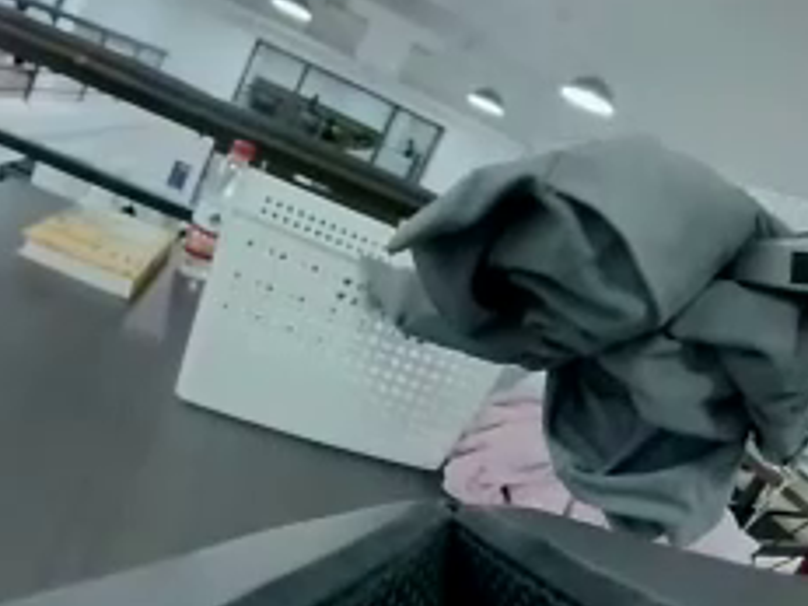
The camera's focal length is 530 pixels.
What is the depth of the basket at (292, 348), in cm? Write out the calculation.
Real span: about 31.1 cm
Edges: (208, 282), (499, 373)
Span in the image = sqrt((499 - 208)^2 + (373 - 282)^2) = 305 px
Distance from the camera = focal length * real span / span in the image = 530 * 31.1 / 305 = 54.0 cm
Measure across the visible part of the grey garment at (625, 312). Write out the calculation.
Real span: about 17.9 cm
Edges: (546, 394), (742, 193)
Span in the image = sqrt((742 - 546)^2 + (394 - 193)^2) = 281 px
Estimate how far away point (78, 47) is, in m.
0.843
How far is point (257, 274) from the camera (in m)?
0.472
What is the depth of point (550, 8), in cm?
517.3
